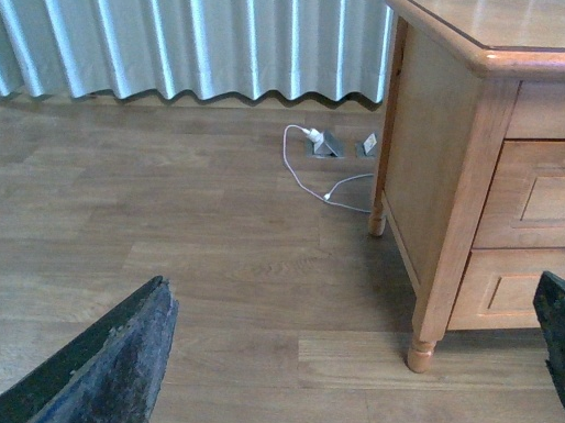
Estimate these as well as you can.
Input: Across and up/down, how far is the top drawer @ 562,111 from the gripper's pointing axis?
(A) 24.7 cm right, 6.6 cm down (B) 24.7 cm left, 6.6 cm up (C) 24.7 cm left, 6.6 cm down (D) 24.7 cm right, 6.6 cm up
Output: (A) 24.7 cm right, 6.6 cm down
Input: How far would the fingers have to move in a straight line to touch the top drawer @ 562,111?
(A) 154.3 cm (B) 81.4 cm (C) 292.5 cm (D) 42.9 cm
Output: (D) 42.9 cm
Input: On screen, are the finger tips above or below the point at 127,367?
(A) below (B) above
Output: (B) above
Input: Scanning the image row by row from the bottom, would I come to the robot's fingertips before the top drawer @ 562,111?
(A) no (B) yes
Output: (B) yes
